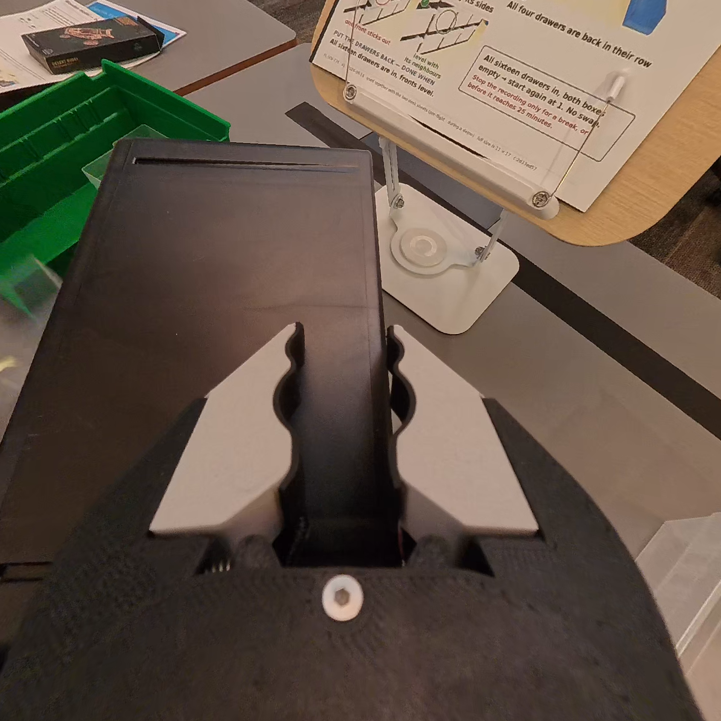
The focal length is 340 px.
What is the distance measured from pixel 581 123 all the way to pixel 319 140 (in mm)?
404

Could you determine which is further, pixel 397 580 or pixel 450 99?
pixel 450 99

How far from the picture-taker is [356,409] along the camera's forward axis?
0.15 metres

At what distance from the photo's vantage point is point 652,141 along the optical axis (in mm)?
253

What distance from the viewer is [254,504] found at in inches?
2.56

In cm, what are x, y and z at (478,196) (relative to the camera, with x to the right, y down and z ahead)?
(17.1, -24.2, 51.7)

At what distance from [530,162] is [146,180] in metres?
0.28

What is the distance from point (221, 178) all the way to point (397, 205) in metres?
0.31

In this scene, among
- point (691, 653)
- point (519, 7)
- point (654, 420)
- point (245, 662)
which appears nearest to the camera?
point (245, 662)

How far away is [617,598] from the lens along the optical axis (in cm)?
5.5

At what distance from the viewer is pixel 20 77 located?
49.9 centimetres

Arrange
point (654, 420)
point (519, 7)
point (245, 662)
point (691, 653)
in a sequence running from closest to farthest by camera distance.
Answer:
point (245, 662), point (519, 7), point (691, 653), point (654, 420)

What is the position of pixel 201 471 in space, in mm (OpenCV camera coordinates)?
(-34, 23, 71)

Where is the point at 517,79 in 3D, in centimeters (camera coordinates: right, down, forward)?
(12.0, -21.7, 27.2)

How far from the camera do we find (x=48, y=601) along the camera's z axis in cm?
5.0

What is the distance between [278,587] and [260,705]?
1.2 cm

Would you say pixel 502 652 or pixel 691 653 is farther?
pixel 691 653

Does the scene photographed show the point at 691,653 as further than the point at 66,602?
Yes

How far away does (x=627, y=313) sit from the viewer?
1.484 feet

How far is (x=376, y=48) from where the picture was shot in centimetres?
30.4

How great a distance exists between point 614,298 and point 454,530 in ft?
1.69

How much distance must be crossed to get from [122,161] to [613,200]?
344 millimetres

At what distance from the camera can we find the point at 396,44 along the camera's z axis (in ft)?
0.98
